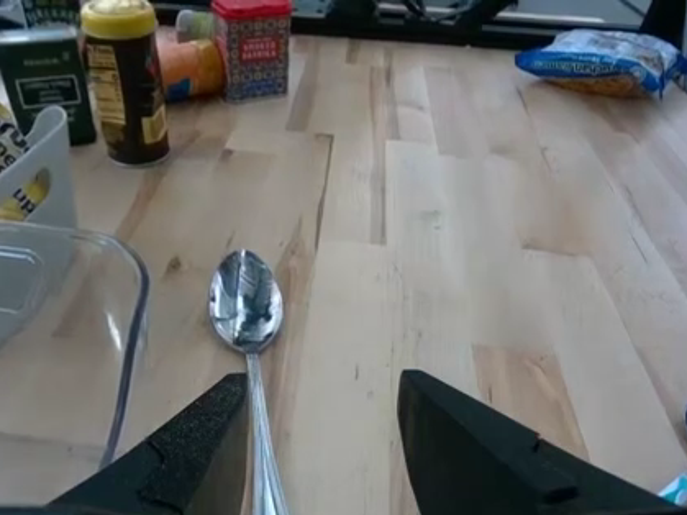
Prompt: Which side edge of the image is the dark spice jar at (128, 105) close to, right or left? Return JSON.
Response: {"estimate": "left"}

Prompt: To bring the dark spice jar within the gripper's grasp, should the gripper travel toward the camera image's right side? Return JSON.
Response: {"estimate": "no"}

